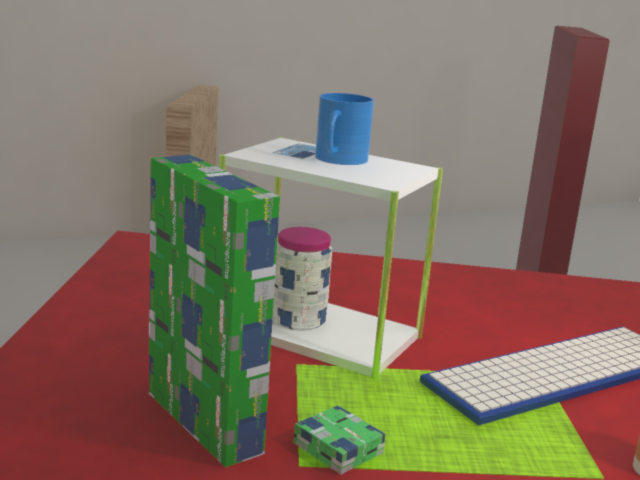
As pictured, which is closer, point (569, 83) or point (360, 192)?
point (360, 192)

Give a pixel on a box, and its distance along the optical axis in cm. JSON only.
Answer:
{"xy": [212, 303], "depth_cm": 96.8}

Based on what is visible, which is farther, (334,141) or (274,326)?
(274,326)

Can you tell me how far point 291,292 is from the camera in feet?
4.296

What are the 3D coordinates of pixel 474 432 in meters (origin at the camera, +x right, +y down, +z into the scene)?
(0.203, 0.253, 1.115)

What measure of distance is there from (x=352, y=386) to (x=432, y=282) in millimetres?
458

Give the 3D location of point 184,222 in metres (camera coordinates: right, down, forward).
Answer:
(-0.159, -0.020, 0.994)

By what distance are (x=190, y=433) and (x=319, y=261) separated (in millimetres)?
354

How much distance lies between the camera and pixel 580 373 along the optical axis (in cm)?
126.1

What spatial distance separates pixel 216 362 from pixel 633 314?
885 millimetres

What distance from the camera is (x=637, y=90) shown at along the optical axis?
457.6 centimetres

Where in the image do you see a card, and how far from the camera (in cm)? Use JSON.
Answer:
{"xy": [297, 151], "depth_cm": 131.8}

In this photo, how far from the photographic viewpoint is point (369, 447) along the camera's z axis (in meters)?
1.027

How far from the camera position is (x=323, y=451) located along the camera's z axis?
1.018 metres

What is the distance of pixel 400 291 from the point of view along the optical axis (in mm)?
1560

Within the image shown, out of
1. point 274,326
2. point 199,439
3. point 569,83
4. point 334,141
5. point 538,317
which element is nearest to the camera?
point 199,439

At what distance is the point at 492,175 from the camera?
437.4cm

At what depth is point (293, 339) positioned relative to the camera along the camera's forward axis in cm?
130.3

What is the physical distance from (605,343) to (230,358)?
69.8 cm
